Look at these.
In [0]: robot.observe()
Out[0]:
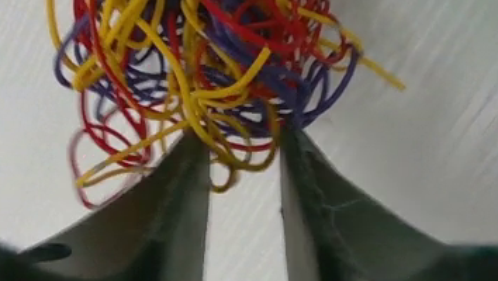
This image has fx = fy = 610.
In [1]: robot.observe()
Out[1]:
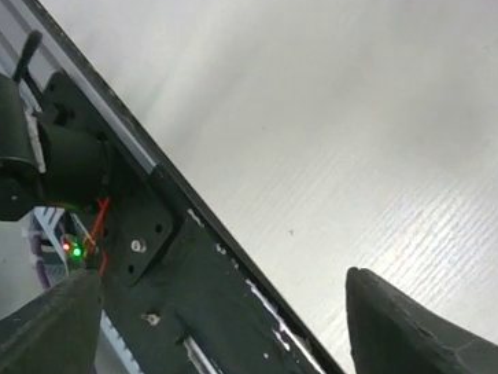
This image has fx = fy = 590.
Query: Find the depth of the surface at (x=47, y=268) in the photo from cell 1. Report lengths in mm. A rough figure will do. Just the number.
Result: 494
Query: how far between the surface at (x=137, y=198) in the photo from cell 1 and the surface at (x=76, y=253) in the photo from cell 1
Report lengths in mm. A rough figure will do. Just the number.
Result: 82
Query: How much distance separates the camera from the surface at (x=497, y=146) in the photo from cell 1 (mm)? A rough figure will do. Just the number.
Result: 300
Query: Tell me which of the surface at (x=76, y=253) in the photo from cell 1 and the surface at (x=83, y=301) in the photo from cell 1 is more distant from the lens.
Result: surface at (x=76, y=253) in the photo from cell 1
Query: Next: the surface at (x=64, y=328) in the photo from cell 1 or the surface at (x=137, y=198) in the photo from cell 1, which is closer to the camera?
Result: surface at (x=64, y=328) in the photo from cell 1
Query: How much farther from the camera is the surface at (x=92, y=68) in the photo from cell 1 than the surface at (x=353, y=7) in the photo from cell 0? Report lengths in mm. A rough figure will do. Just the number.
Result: 317
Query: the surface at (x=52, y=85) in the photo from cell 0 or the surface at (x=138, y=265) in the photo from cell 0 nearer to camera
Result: surface at (x=138, y=265) in the photo from cell 0
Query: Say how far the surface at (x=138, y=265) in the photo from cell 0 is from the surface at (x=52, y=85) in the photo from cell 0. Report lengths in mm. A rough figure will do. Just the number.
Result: 165
